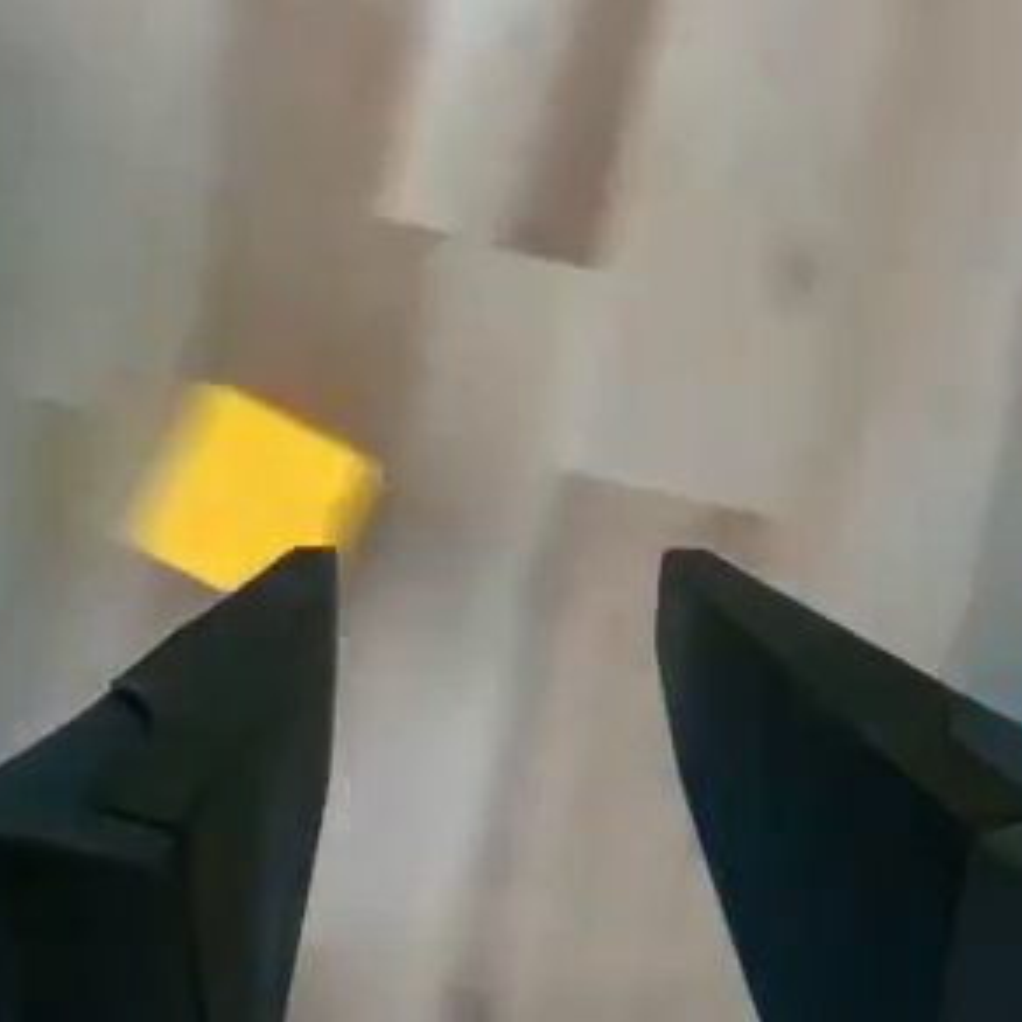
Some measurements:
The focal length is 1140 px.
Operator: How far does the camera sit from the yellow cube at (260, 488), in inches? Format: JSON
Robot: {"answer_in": 7.3}
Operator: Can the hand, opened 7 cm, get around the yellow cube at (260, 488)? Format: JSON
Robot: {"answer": true}
